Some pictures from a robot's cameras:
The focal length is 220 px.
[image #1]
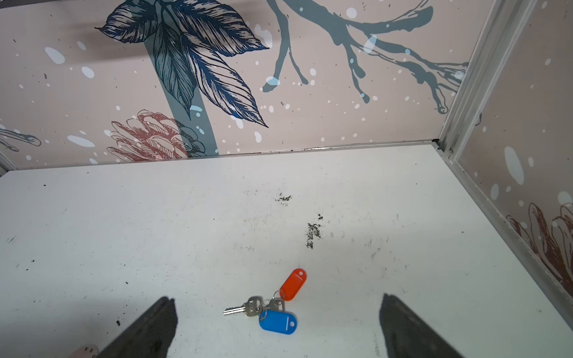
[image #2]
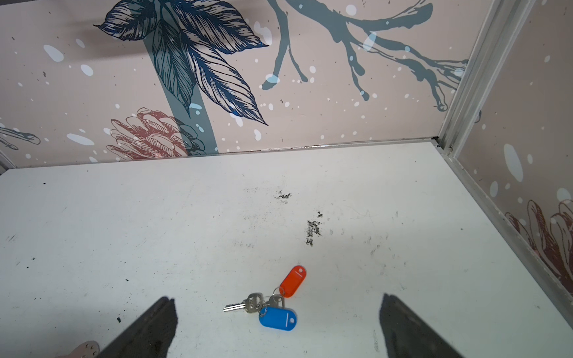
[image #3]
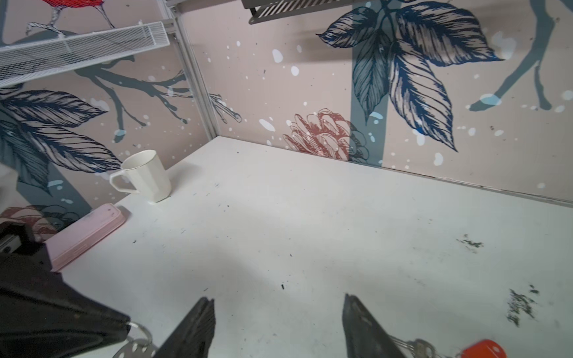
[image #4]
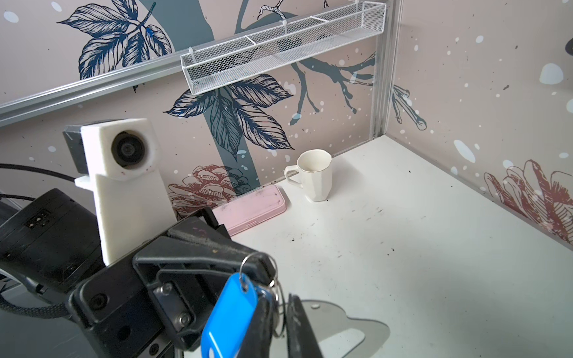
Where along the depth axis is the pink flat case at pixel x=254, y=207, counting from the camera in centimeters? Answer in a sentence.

That's 58.5 cm.

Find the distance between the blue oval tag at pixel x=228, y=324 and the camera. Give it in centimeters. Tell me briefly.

Somewhere near 9.2 cm.

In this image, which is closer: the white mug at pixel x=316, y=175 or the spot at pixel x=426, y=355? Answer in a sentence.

I'd say the spot at pixel x=426, y=355.

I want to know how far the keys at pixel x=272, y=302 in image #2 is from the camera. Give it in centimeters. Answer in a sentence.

The camera is 30.3 cm from the keys at pixel x=272, y=302 in image #2.

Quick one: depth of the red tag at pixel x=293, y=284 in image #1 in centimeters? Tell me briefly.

31.9 cm.

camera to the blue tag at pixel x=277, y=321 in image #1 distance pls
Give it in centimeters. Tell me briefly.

28.4 cm.

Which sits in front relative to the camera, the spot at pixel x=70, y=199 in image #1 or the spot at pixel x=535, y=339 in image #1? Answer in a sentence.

The spot at pixel x=535, y=339 in image #1 sits closer.

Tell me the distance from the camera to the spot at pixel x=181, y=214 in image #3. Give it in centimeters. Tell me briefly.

About 52.8 cm.

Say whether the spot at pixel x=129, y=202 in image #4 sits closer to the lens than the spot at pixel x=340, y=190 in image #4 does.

Yes

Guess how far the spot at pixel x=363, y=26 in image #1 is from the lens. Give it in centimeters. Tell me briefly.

Roughly 41.9 cm from the viewpoint.

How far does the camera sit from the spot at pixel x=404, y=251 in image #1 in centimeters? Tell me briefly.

Depth: 34.4 cm.

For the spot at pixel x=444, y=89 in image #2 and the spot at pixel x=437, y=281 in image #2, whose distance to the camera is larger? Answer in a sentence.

I'd go with the spot at pixel x=444, y=89 in image #2.

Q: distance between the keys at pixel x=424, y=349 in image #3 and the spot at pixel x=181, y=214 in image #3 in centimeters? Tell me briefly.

~50.4 cm

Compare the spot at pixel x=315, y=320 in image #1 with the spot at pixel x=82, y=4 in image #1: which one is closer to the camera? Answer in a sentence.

The spot at pixel x=315, y=320 in image #1 sits closer.

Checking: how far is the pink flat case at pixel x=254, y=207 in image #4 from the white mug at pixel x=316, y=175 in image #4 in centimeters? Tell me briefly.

Somewhere around 18.3 cm.

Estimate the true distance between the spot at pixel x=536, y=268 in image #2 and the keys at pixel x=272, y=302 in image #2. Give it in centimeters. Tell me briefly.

About 40.6 cm.

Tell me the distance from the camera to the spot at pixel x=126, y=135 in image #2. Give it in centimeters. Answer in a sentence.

I'd say 57.0 cm.

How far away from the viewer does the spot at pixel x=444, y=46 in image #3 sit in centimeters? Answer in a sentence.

The camera is 40.9 cm from the spot at pixel x=444, y=46 in image #3.

